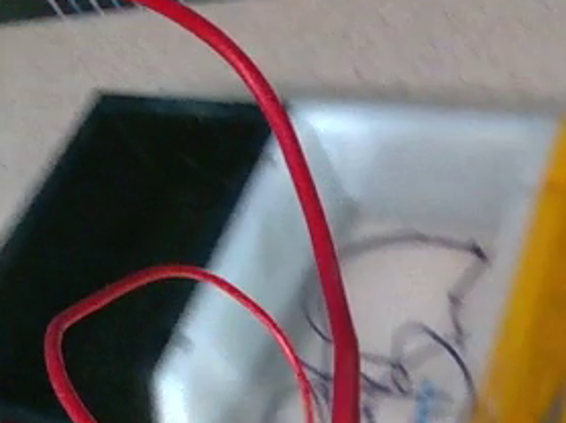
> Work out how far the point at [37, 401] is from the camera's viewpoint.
39.8 cm
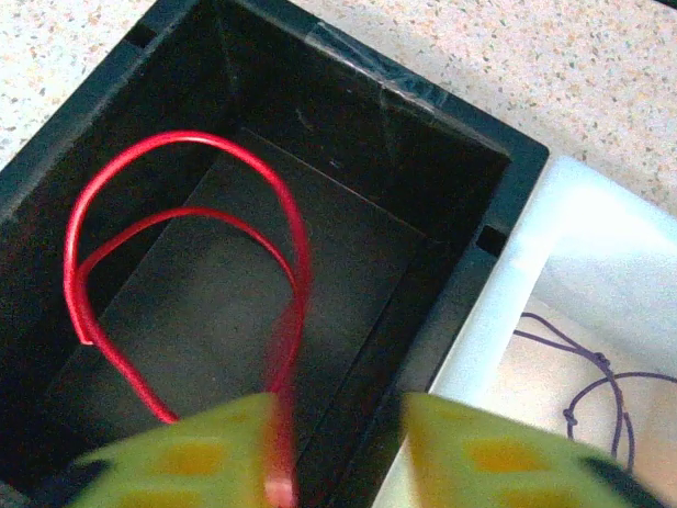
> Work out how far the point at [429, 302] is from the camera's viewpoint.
11.4 cm
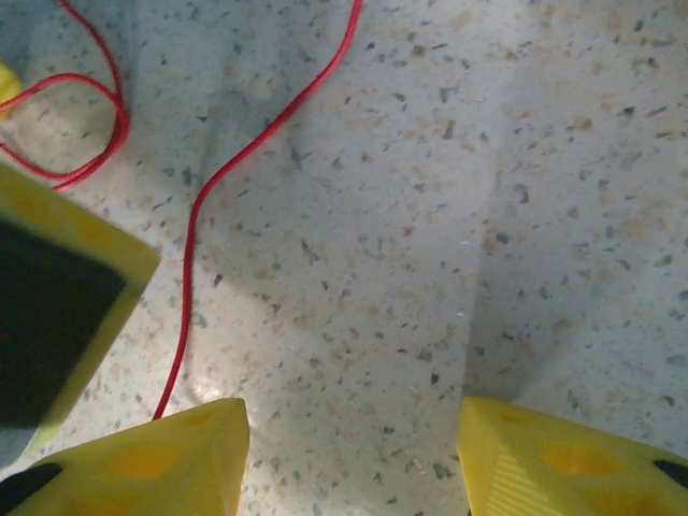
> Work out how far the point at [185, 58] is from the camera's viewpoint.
11.5 cm
